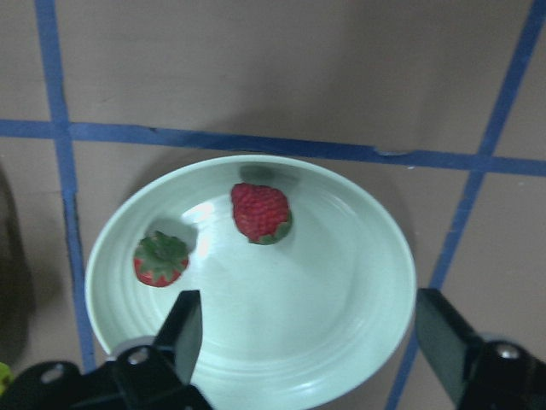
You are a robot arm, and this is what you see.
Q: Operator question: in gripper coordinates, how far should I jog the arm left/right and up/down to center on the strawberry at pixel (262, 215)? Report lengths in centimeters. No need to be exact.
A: 2 left and 2 up
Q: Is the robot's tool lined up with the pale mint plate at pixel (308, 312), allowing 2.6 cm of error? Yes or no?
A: No.
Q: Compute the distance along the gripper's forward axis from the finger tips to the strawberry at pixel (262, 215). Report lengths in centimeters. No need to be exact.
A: 5
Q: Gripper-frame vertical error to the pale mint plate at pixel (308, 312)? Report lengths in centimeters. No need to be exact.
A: 6 down
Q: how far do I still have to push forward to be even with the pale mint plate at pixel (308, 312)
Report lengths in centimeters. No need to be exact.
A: 10
